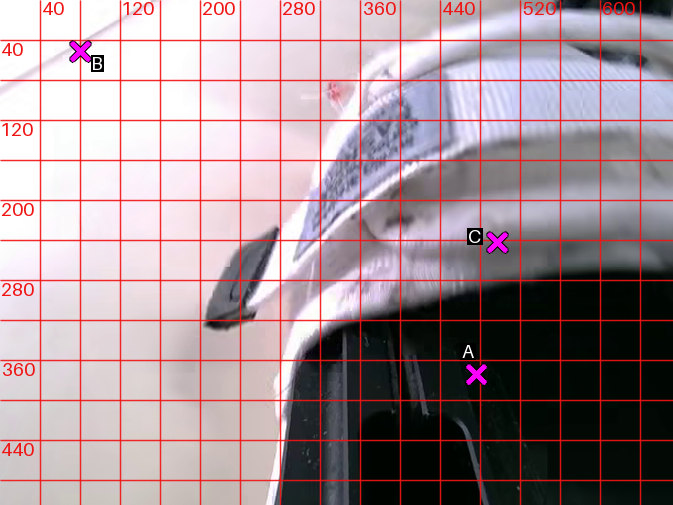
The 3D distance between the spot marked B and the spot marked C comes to twenty-three centimetres.
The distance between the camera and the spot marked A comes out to six centimetres.
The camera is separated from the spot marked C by six centimetres.
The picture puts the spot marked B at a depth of twenty-one centimetres.
